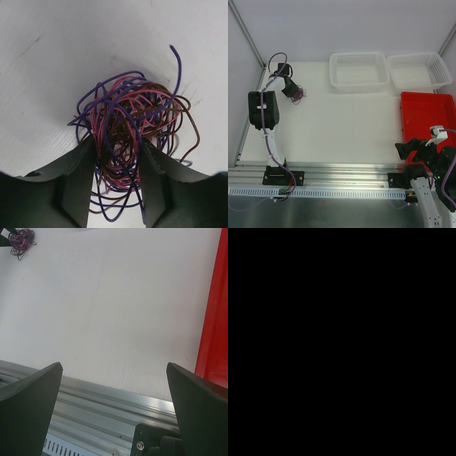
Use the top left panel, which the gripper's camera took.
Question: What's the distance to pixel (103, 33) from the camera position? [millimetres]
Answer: 138

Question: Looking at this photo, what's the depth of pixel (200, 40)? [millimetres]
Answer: 155

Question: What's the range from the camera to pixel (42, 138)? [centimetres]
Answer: 15.9

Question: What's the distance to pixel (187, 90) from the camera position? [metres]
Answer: 0.170

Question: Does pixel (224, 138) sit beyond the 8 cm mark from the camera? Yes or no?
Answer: yes

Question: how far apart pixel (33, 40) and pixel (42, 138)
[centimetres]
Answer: 7.9

